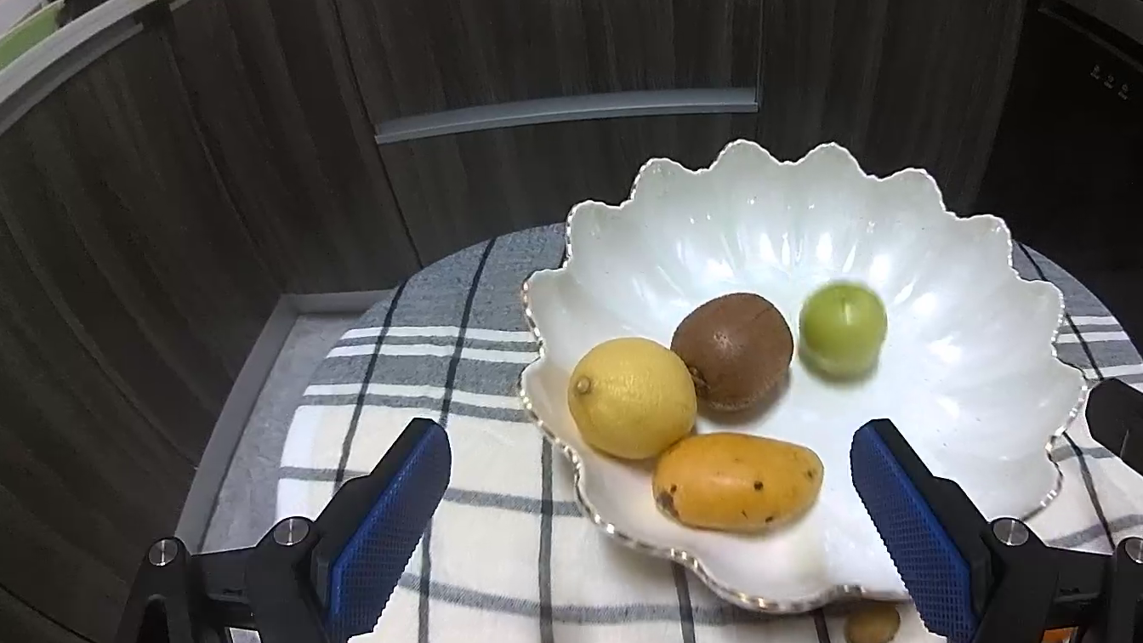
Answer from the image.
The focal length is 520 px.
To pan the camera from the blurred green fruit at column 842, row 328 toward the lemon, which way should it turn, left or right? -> left
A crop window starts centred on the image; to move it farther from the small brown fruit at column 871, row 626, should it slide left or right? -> left
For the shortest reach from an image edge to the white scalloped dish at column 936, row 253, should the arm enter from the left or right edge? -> right
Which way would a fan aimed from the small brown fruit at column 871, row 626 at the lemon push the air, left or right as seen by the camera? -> left
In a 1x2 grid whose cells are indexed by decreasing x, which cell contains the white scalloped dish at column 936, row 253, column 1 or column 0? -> column 0
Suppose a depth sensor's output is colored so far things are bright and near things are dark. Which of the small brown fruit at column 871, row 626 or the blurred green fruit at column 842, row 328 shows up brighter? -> the blurred green fruit
